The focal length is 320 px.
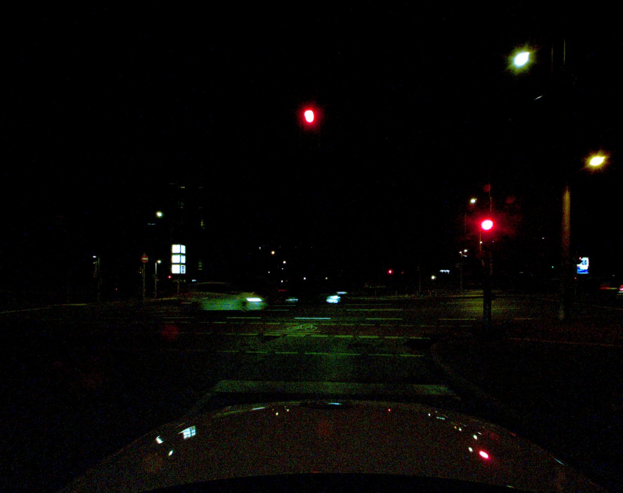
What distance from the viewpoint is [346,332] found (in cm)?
947

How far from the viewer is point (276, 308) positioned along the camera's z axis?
60.0ft

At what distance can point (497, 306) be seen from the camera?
16655mm

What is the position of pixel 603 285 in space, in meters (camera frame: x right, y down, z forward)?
(16.49, 2.19, 17.50)

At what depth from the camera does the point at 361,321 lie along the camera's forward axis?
1229cm

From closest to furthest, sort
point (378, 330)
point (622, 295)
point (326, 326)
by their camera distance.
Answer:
point (378, 330) < point (326, 326) < point (622, 295)

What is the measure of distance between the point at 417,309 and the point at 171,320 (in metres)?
11.8

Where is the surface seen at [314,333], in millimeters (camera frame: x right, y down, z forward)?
(64, 2558, 9274)

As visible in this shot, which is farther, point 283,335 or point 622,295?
point 622,295

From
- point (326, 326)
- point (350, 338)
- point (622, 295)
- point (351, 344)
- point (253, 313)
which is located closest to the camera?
point (351, 344)

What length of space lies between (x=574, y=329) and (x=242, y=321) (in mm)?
10662

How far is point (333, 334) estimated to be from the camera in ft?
29.7

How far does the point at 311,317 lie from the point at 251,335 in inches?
181

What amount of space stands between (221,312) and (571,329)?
46.5ft

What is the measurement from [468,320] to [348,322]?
15.5 ft

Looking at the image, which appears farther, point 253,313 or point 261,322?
point 253,313

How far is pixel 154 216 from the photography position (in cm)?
6187

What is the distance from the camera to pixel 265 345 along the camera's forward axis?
7.62 m

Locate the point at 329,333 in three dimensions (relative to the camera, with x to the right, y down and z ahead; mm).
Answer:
(518, 2569, 9314)

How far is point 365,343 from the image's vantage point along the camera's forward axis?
7.74m

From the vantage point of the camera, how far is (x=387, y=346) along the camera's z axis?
24.3 ft

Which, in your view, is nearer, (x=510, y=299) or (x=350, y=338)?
(x=350, y=338)

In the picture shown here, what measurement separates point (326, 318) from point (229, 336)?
509 centimetres
